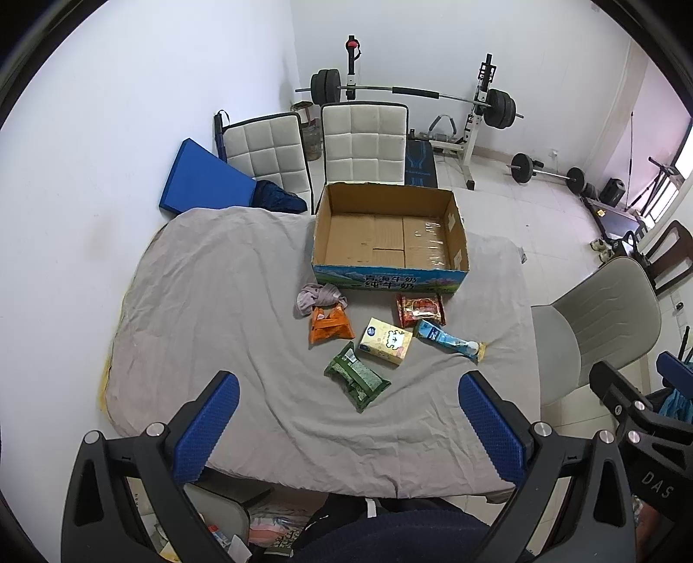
The depth at the spot at pixel (341, 427) is forty-eight centimetres.
From the lens, the spot at pixel (269, 197) is about one hundred eleven centimetres away.
In this image, the spot at pixel (422, 150) is behind the spot at pixel (390, 136) by roughly seventy-one centimetres.
The spot at pixel (172, 214) lies at roughly seventy-nine centimetres from the camera.
